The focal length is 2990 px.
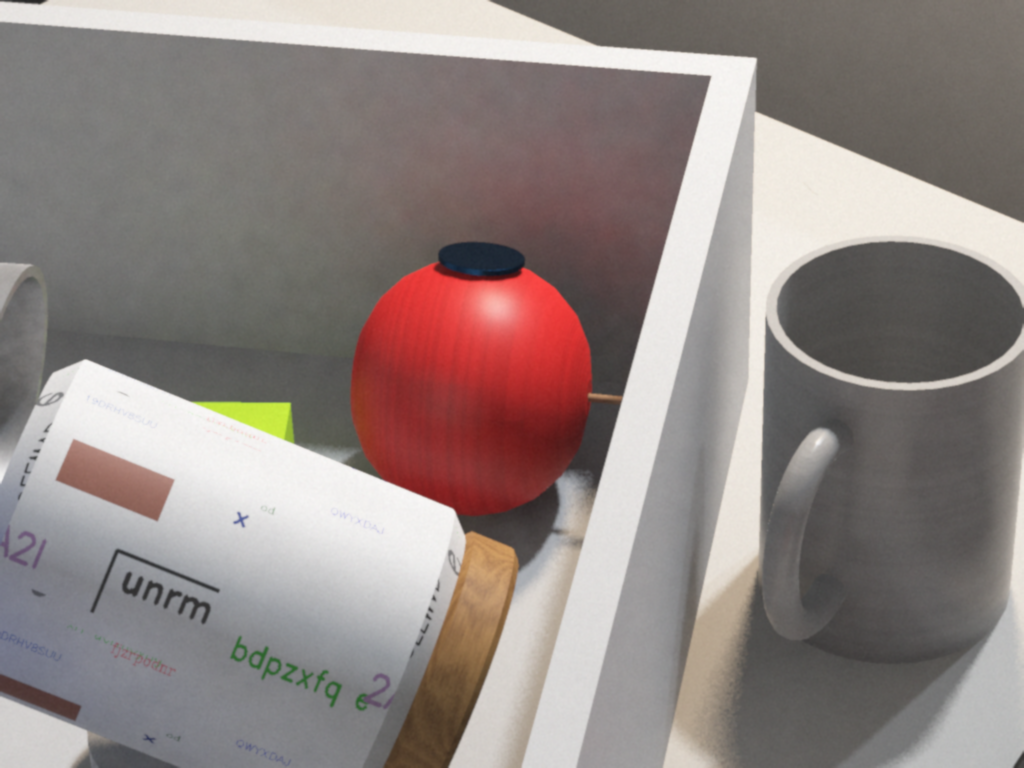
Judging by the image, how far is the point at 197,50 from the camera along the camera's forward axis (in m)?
0.918

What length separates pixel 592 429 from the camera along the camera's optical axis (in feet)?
3.095

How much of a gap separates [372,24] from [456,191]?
245 mm

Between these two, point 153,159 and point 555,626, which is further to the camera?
point 153,159

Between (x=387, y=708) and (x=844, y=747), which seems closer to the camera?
(x=387, y=708)

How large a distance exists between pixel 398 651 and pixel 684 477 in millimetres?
118

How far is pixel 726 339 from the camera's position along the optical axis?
88.5cm

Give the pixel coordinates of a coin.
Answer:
[481, 258]

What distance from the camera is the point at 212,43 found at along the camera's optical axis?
3.004 feet

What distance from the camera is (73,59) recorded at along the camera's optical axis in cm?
92.9

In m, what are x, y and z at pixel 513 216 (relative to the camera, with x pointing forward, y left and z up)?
(0.932, 0.000, 0.052)

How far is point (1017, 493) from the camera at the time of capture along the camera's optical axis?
84.9 cm

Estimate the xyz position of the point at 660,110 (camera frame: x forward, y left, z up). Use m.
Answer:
(0.899, -0.045, 0.082)

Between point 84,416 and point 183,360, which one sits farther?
point 183,360

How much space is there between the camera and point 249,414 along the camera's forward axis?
90.8 cm

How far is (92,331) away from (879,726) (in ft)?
1.015

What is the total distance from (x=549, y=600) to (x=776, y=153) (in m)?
0.260

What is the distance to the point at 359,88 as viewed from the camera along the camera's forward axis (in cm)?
91.5
